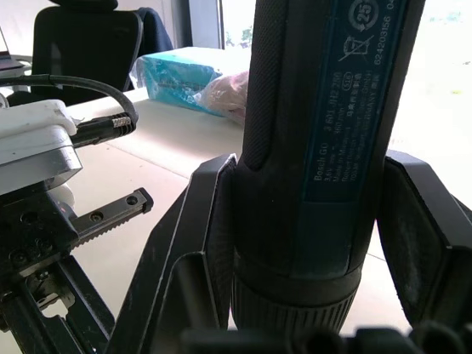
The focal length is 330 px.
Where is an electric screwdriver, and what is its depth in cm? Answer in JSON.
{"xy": [340, 7], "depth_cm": 5.9}
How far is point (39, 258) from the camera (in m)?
0.133
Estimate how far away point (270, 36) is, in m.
0.065
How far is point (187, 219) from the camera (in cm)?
6.5
